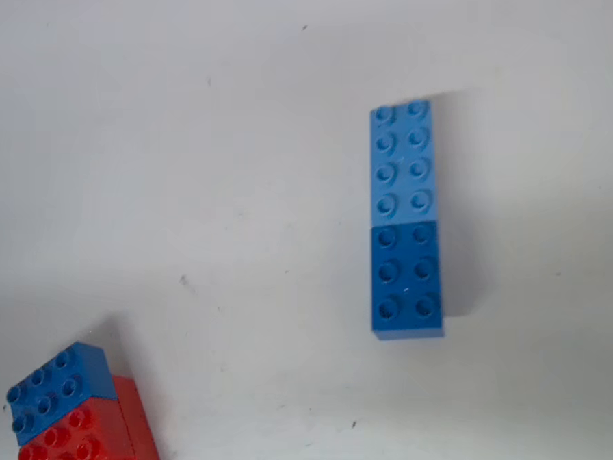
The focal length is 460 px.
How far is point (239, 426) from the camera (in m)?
0.24
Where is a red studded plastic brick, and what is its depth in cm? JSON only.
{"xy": [84, 439], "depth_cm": 22.1}
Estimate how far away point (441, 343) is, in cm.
22.2
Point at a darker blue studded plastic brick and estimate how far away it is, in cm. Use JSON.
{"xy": [75, 379], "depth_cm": 22.9}
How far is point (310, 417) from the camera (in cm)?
23.4
